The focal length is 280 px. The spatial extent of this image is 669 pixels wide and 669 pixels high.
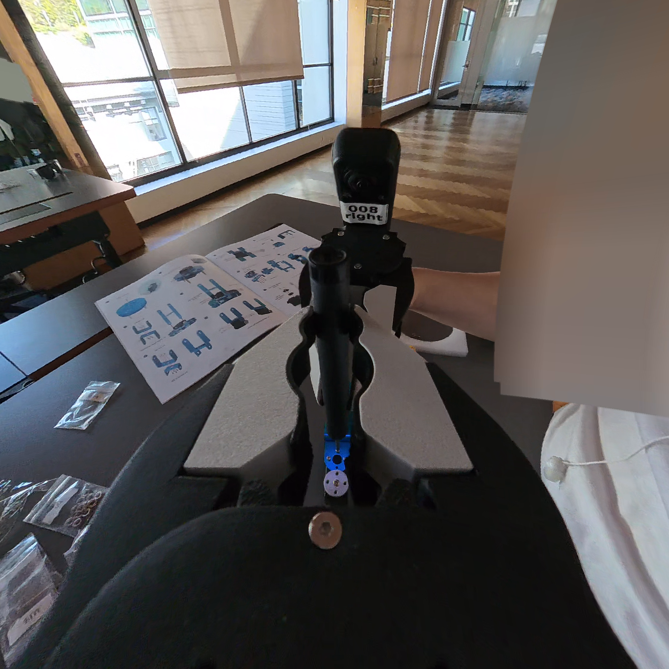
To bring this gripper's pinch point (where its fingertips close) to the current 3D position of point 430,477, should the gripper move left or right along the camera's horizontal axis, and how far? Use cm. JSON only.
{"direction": "right", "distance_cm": 2.2}

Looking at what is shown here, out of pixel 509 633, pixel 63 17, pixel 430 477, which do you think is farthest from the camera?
pixel 63 17

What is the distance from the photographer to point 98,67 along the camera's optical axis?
2.563 metres

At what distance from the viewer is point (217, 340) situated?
1.326ft

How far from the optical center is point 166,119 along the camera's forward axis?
3.164 meters

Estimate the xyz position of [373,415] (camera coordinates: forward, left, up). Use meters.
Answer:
(0.077, -0.011, -0.022)

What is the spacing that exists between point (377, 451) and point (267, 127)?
554.0cm

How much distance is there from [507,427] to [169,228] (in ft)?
11.709

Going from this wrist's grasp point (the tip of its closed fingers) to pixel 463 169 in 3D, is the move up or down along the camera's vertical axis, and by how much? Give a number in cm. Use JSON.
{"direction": "up", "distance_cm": 240.7}

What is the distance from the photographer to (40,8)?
2.168 m

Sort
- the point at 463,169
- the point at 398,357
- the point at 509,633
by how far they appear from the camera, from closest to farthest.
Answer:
the point at 509,633 < the point at 398,357 < the point at 463,169

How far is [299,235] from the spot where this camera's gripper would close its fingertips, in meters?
0.540

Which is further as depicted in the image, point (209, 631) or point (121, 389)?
point (121, 389)

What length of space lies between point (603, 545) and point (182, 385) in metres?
0.422

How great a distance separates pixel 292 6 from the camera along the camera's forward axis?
3.860 m

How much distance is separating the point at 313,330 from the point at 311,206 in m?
0.721

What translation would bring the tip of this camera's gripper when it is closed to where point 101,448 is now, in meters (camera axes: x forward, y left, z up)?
(0.150, 0.251, -0.137)

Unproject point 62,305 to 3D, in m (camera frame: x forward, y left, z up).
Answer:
(0.479, 0.465, 0.050)

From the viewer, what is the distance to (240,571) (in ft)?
0.149

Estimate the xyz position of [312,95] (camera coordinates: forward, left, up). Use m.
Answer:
(4.990, 0.400, 4.247)

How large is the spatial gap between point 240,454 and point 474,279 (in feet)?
1.114

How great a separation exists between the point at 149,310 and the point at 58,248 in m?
0.944

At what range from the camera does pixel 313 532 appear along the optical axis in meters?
0.051

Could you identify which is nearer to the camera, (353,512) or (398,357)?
(353,512)

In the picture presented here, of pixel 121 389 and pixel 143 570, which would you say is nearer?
pixel 143 570

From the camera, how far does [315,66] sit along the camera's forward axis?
4736mm

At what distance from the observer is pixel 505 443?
6.9 centimetres
